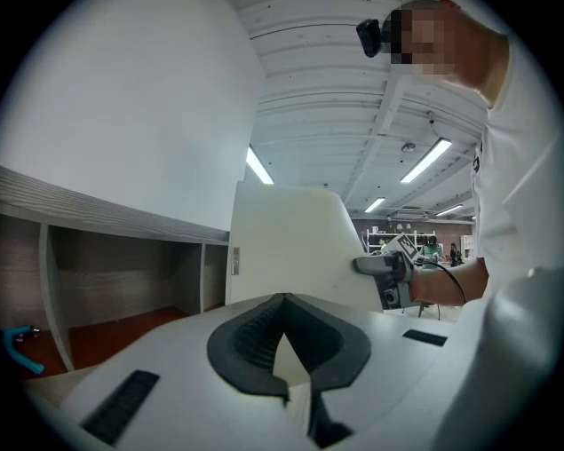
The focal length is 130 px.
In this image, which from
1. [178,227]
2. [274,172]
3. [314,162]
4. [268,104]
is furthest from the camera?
[274,172]

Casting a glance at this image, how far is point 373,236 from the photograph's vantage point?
4403 mm

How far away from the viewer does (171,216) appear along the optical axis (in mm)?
334

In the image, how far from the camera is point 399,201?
3786mm

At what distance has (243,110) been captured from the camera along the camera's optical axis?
2.233 feet

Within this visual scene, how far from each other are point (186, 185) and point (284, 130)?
76.31 inches

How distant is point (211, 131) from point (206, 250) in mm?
501

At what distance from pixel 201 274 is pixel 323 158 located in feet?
8.889

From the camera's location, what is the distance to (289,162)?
2600mm

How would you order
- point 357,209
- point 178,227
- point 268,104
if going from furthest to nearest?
point 357,209 > point 268,104 > point 178,227

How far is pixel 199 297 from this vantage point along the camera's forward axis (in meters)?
0.283

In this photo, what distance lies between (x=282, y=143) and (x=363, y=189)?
2.720 meters

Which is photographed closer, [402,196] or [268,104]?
[268,104]

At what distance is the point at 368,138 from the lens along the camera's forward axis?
1668 mm

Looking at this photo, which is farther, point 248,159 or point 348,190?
point 348,190

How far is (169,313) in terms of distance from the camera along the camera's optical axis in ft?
0.881

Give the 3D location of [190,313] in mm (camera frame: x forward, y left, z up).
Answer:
(285, 250, -243)

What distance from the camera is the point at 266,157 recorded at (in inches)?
97.28

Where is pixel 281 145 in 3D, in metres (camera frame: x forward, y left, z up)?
(2.104, 0.015, 1.388)

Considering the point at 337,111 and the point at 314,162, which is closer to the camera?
the point at 337,111

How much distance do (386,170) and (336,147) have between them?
1.405 m

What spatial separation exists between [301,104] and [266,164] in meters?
1.518

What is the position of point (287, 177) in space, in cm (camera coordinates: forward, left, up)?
(315.7, -13.0, 118.5)
